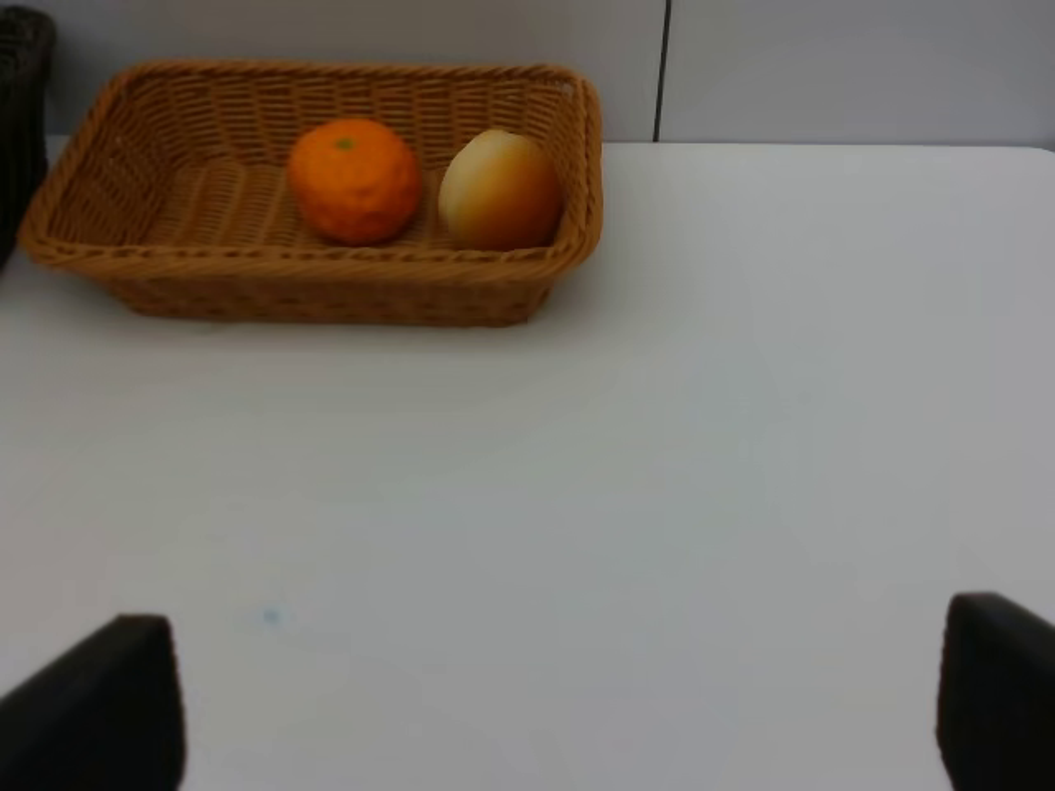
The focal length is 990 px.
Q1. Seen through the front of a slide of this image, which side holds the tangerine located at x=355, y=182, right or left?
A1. left

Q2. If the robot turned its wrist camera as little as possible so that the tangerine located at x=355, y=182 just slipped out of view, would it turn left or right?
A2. right

